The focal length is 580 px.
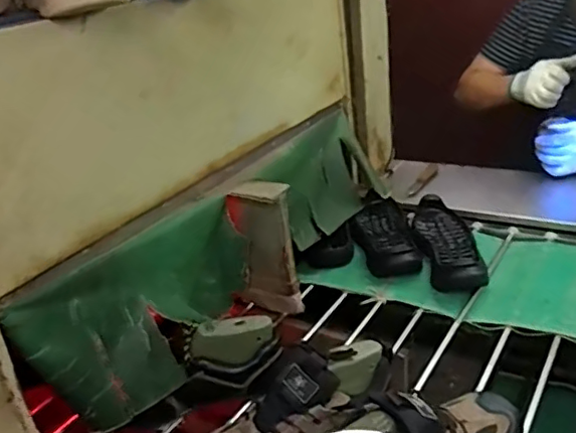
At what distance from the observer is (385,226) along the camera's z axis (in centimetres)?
116.9

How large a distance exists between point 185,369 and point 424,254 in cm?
45.9

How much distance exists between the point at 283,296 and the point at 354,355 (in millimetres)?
254

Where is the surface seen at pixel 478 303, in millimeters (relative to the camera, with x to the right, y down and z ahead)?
(316, 144, 959)

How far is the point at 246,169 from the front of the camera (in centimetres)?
95.5

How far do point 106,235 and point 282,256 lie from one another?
283 mm

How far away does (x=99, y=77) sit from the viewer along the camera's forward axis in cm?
67.6

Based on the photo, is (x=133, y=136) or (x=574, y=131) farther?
(x=574, y=131)

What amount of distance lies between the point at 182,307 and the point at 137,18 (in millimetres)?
403

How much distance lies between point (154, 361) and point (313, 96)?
576 mm

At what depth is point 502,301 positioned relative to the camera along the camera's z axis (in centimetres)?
95.1

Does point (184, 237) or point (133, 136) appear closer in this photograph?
point (133, 136)

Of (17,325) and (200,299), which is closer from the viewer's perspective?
(17,325)

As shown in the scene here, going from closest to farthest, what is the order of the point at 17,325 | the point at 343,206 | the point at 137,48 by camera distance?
1. the point at 17,325
2. the point at 137,48
3. the point at 343,206

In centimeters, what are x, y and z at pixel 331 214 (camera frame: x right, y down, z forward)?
(8.5, -0.3, 114.4)

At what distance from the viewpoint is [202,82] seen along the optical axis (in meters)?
0.84

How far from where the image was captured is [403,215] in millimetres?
1188

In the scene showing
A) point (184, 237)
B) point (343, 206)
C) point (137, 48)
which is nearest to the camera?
point (137, 48)

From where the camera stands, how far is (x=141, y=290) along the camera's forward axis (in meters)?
0.79

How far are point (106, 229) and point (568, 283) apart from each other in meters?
0.74

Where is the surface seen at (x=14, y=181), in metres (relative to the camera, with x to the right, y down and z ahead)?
(-0.280, -0.036, 0.595)

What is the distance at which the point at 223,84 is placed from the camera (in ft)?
2.88

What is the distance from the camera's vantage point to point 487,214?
1.18 metres
